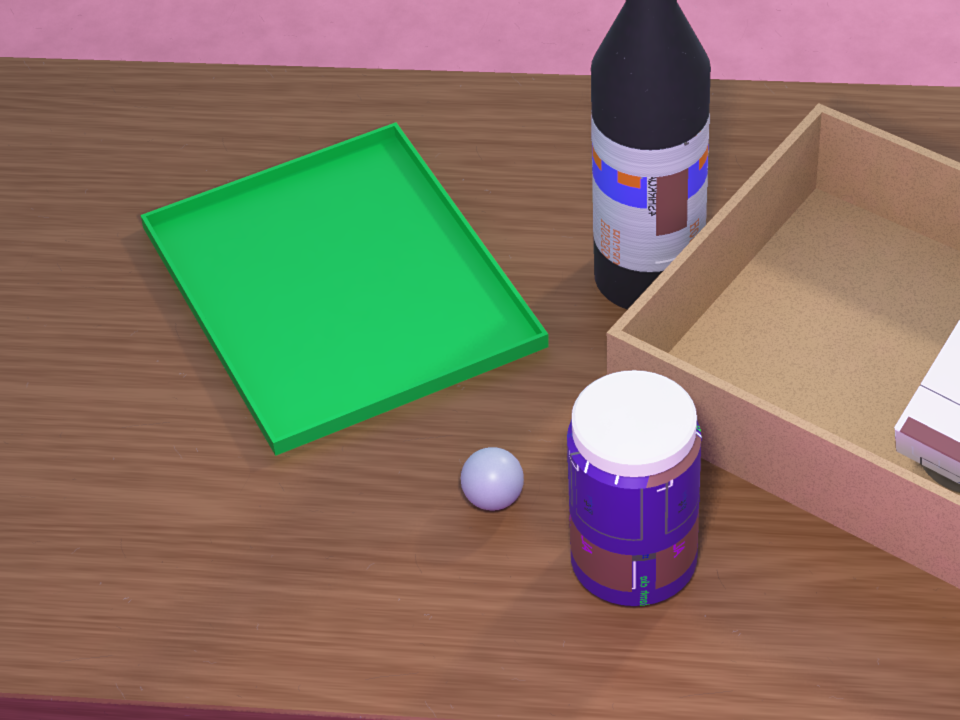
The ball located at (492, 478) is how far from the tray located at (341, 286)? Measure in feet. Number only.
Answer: 0.8
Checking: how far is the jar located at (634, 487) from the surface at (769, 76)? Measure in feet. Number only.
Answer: 5.3
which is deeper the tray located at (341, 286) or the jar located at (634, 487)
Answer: tray
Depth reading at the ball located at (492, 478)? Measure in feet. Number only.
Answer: 4.9
